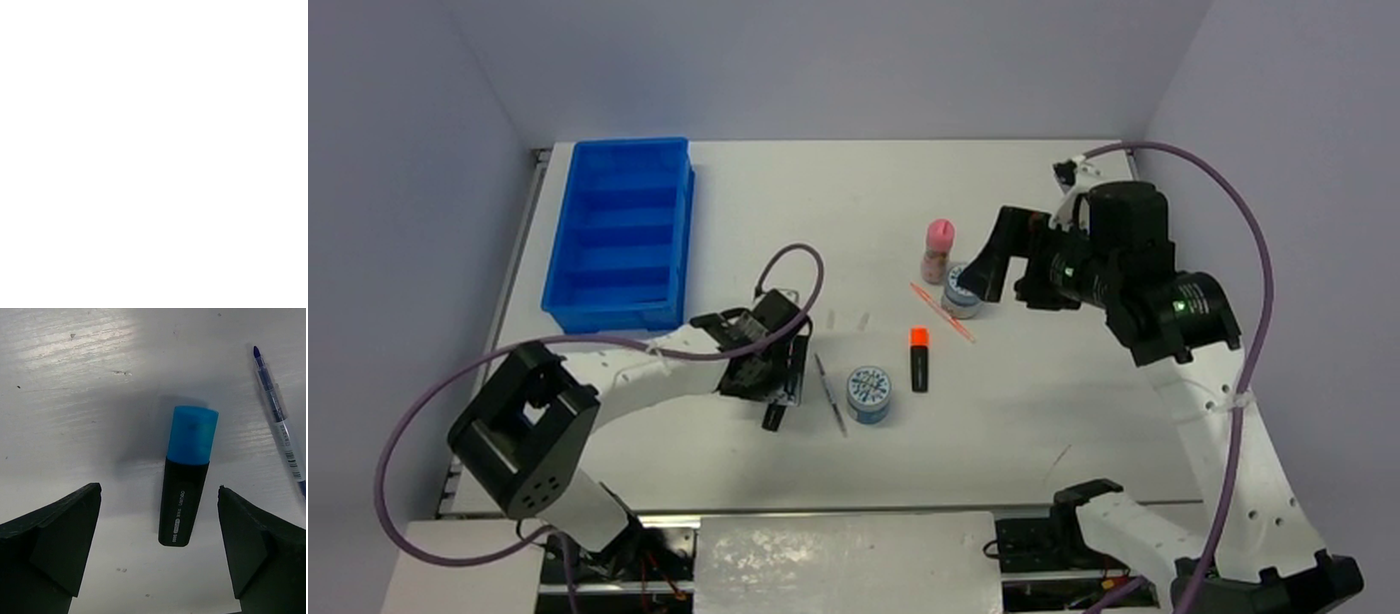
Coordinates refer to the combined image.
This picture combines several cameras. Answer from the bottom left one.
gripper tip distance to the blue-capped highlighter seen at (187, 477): 21 millimetres
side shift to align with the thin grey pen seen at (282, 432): right: 79 millimetres
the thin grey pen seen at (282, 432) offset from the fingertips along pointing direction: 34 millimetres
